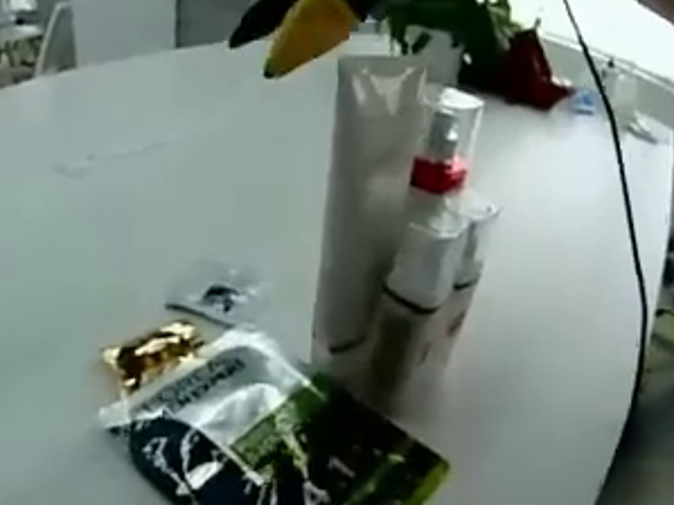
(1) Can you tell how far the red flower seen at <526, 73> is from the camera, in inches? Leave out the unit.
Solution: 40.7
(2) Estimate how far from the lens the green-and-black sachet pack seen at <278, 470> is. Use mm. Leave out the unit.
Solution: 223
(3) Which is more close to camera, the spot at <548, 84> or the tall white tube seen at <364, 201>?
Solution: tall white tube seen at <364, 201>
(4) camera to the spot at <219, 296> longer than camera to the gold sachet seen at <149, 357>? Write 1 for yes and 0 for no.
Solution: 1
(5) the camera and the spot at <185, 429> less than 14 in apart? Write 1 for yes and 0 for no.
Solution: 1
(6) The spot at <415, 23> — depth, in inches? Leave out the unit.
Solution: 39.2
